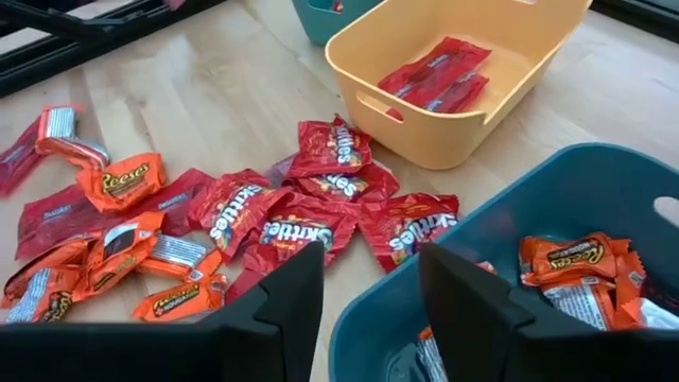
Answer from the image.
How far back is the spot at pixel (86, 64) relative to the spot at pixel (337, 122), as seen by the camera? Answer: 14.6cm.
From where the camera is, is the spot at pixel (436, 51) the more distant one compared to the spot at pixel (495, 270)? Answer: Yes.
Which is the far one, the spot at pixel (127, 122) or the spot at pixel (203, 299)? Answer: The spot at pixel (127, 122).
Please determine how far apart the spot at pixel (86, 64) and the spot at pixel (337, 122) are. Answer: 39.8cm.
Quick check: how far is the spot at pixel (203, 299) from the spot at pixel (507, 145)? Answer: 27.4cm.
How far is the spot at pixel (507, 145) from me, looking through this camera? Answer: 30.0cm.
